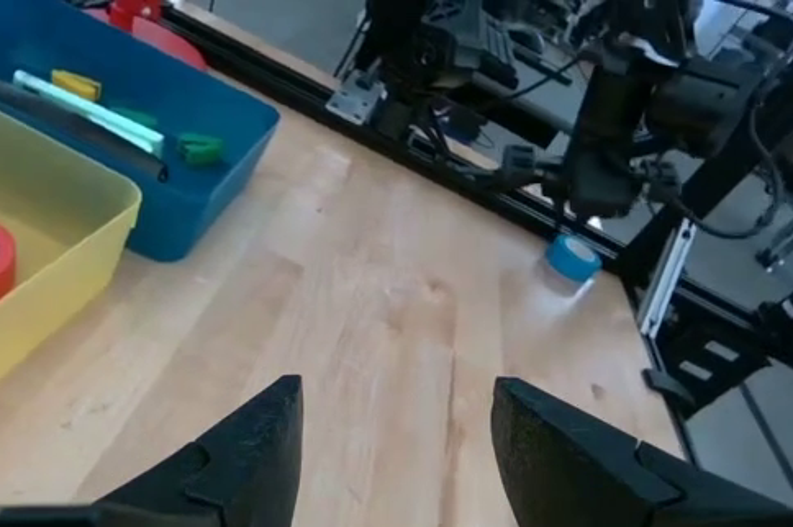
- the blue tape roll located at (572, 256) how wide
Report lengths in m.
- 0.059 meters.
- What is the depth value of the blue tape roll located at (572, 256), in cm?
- 62.0 centimeters.
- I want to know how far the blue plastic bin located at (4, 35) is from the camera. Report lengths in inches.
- 17.7 inches.
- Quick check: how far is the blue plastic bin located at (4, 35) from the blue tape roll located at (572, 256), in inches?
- 24.0 inches.
